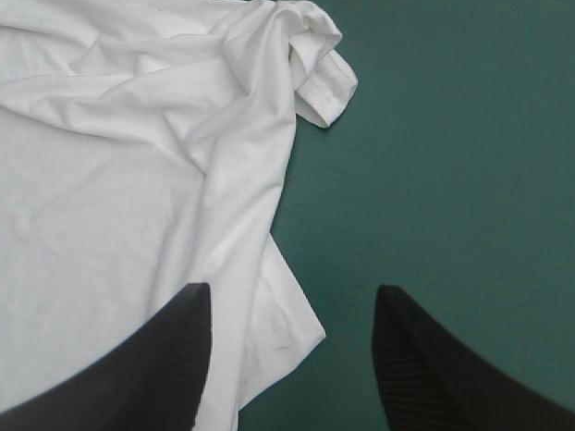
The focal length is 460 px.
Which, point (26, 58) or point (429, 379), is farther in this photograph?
point (26, 58)

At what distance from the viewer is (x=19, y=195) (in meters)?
0.35

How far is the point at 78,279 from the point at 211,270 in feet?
0.33

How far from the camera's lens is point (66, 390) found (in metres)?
0.07

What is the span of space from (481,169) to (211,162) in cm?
20.8

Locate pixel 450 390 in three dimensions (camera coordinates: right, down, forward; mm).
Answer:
(26, 28, 75)

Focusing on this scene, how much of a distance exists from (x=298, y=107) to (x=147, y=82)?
0.392ft

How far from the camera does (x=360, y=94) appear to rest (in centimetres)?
36.7

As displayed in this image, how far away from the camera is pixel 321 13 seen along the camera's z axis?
355 mm

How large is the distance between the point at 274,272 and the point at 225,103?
141mm

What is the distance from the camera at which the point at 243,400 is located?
331 mm

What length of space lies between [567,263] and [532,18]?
0.20 meters

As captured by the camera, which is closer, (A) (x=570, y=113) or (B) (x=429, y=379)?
(B) (x=429, y=379)

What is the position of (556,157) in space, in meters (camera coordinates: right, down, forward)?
(0.204, -0.044, 0.348)

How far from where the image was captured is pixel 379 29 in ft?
1.23

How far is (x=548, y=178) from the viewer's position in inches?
13.62

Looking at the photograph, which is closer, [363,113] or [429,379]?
[429,379]

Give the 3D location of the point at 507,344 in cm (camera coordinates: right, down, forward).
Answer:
(15.5, 9.1, 32.8)

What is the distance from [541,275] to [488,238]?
0.143 feet

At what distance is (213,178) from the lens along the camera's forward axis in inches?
13.93

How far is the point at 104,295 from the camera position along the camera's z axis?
345mm
